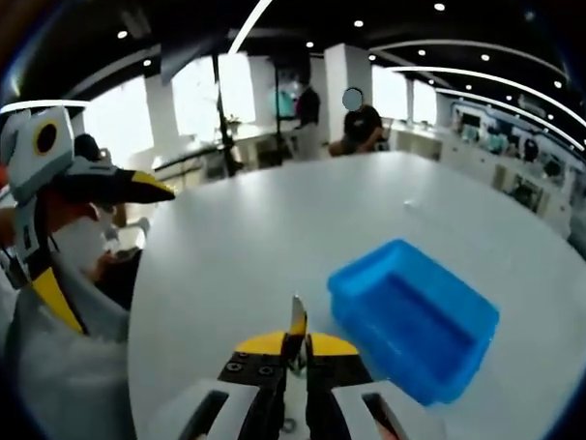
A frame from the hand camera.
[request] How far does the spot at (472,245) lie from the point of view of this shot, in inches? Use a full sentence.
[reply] From the viewpoint of this photo, the spot at (472,245) is 11.1 in away.
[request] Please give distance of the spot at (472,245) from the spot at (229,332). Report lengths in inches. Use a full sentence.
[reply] The distance of the spot at (472,245) from the spot at (229,332) is about 17.1 in.
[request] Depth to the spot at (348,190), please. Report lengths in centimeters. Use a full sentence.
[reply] The camera is separated from the spot at (348,190) by 51.0 cm.
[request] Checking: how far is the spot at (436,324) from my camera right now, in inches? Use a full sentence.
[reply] Seen from the camera, the spot at (436,324) lies at a depth of 6.8 in.
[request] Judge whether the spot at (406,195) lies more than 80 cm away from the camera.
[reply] no
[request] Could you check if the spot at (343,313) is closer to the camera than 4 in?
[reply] no
